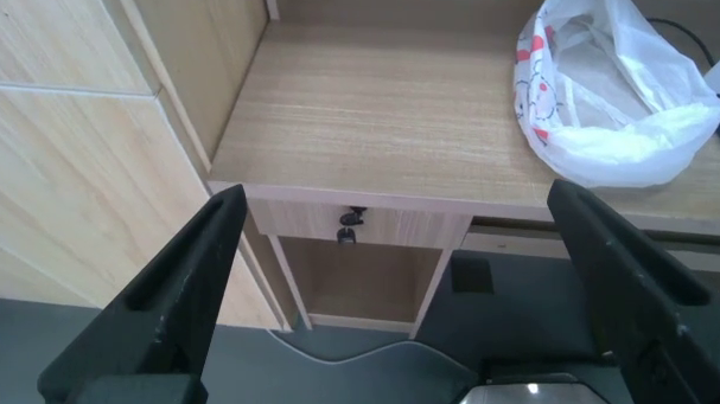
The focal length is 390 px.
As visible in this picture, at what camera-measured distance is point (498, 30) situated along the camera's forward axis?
62.5cm

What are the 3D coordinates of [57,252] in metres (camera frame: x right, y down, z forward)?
(-0.540, 0.091, 0.693)

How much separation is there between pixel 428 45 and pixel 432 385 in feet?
2.645

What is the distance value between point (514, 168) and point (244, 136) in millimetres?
325

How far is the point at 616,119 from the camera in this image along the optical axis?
504 mm

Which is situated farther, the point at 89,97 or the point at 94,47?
the point at 89,97

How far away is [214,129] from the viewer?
46.6 centimetres

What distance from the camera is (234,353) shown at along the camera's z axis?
1029mm

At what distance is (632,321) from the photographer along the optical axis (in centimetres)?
8.8

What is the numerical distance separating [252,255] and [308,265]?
0.253 metres

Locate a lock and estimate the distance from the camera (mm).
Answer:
[350, 223], 481 mm

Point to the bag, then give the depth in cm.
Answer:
(607, 88), 54.0 cm

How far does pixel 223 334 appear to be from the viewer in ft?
3.490

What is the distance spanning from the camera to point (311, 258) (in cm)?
91.6

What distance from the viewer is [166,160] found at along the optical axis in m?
0.436

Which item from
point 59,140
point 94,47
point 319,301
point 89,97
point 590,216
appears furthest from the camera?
point 319,301

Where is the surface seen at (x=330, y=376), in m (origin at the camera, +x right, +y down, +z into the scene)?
(-0.076, 0.450, 0.995)

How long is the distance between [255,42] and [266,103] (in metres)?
0.127

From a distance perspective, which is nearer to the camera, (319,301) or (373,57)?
(373,57)
